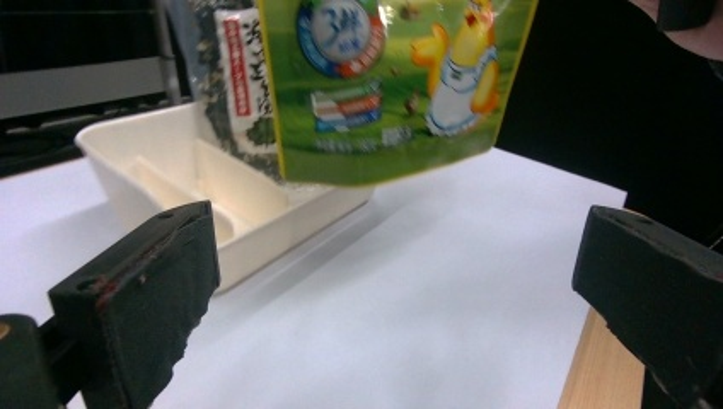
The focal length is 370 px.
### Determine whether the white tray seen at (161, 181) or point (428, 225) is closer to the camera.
white tray seen at (161, 181)

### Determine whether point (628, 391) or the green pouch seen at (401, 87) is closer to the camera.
green pouch seen at (401, 87)

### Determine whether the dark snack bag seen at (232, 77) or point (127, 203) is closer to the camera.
point (127, 203)

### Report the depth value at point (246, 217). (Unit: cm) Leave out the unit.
33.1

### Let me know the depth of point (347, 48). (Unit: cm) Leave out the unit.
18.5

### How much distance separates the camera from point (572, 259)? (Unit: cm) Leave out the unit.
34.8

